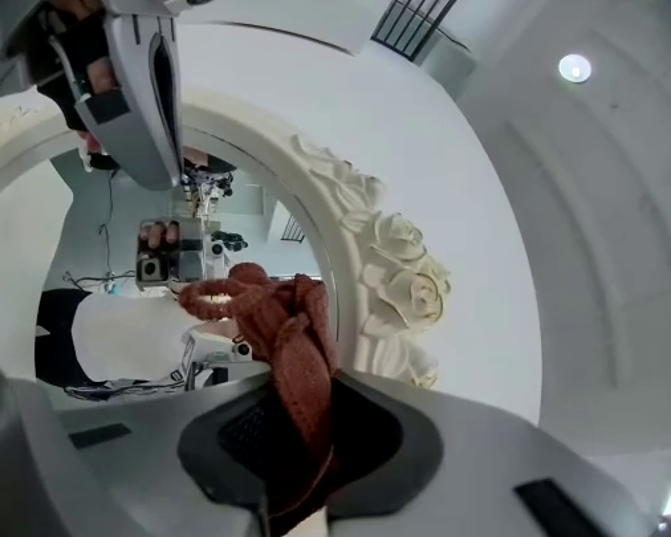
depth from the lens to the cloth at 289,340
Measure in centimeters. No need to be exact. ~9 cm
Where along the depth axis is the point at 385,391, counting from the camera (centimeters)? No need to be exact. ~7 cm
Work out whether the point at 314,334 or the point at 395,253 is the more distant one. the point at 395,253
